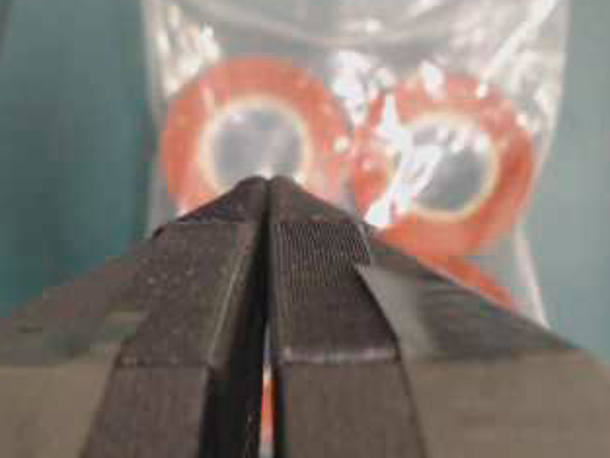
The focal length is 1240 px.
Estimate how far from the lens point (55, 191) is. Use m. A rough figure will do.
Its depth is about 0.39 metres.
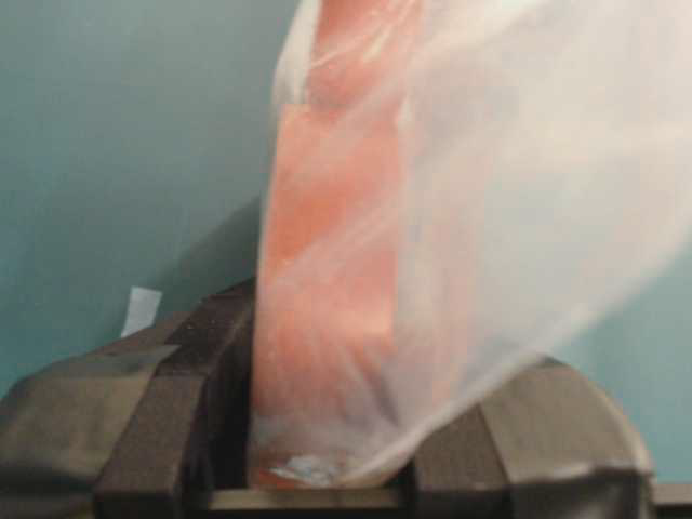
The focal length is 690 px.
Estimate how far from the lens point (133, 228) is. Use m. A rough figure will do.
Its depth is about 0.17 metres.
